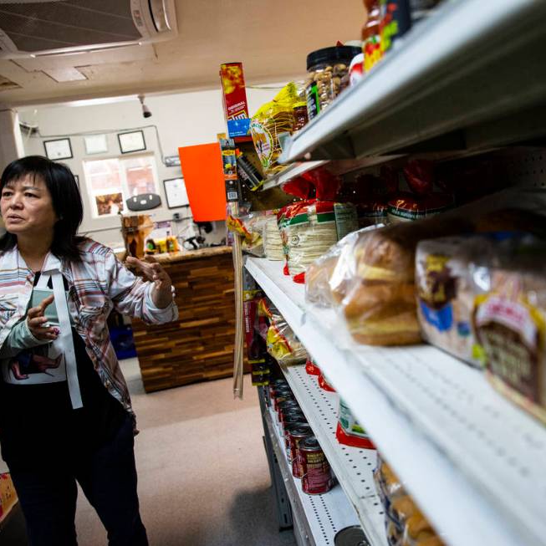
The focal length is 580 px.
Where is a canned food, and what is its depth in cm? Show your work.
Position in the image: (313, 467)
Edge pixels: (306, 438), (320, 494)
Apparent size = √((320 − 306)² + (494 − 438)²) = 58 px
Real size ≈ 12.5 cm
Depth = focal length × real size / apparent size = 580 × 12.5 / 58 = 125.0 cm
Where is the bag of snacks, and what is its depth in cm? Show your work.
Position in the image: (273, 127)
Edge pixels: (262, 170), (288, 84)
Apparent size = √((288 − 262)² + (170 − 84)²) = 90 px
Real size ≈ 20.0 cm
Depth = focal length × real size / apparent size = 580 × 20.0 / 90 = 128.9 cm
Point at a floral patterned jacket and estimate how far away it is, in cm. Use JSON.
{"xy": [84, 308], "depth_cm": 134.7}
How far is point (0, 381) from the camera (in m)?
1.303
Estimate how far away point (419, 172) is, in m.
0.927
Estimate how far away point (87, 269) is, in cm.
138.1
